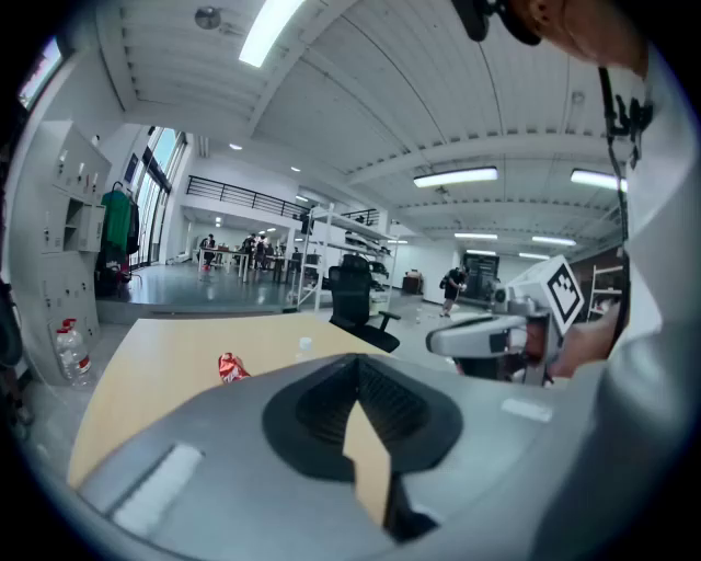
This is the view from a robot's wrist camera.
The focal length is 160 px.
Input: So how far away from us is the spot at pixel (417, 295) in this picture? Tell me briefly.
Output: Roughly 5.3 m from the viewpoint.
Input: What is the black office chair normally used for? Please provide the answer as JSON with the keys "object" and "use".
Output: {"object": "black office chair", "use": "sitting, typically at a desk or table"}
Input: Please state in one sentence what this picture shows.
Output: The picture shows a fisheye view from a gripper over a light wooden table in a large, bright indoor workspace, with people in the background.
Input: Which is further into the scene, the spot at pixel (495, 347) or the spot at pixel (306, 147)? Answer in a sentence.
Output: The more distant is the spot at pixel (306, 147).
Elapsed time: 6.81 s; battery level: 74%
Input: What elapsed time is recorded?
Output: The recorded elapsed time is 6.81 s.
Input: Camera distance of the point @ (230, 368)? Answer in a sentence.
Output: It's 0.3 m away.
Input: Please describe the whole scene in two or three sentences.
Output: The gripper's dark jaws are in the foreground, above a pale wooden table on which a crumpled-looking red item lies. Grey lockers stand to the left, a black office chair and white shelving are beyond the table, and a device bearing a black-and-white square marker is to the right. Several people are visible farther back in the hall, beneath a white ceiling with bright light fixtures.
